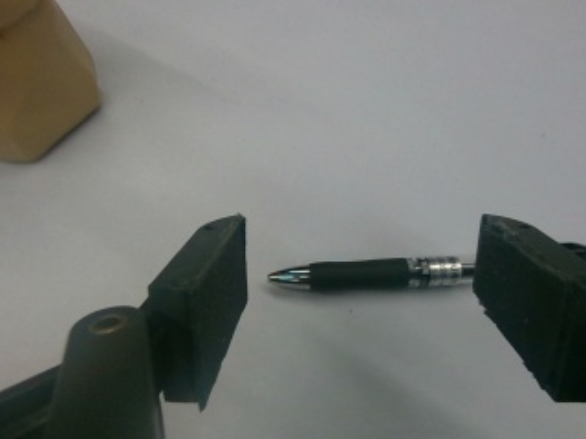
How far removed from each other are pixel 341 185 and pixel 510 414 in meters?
0.11

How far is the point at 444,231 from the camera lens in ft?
0.56

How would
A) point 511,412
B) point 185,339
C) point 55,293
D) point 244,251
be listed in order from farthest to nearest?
point 55,293 → point 511,412 → point 244,251 → point 185,339

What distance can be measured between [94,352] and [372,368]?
4.12 inches

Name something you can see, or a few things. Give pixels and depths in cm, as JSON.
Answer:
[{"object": "black pen", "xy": [368, 273], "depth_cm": 14.9}]

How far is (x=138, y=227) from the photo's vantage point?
17.5 centimetres

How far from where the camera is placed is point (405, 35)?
0.24 m

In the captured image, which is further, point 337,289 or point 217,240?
point 337,289

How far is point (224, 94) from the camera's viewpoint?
0.707 ft

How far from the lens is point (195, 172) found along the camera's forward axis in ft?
0.62

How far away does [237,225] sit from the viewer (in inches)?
3.79

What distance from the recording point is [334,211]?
0.579 feet

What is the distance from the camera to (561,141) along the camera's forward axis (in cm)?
19.5

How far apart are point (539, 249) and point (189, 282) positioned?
6.7 cm

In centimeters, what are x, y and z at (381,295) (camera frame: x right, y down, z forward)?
(3.5, 3.0, 15.5)

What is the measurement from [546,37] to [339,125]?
15.8cm

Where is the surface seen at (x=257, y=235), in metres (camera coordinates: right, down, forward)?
(-0.015, 0.007, 0.172)

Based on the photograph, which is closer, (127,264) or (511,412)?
(511,412)
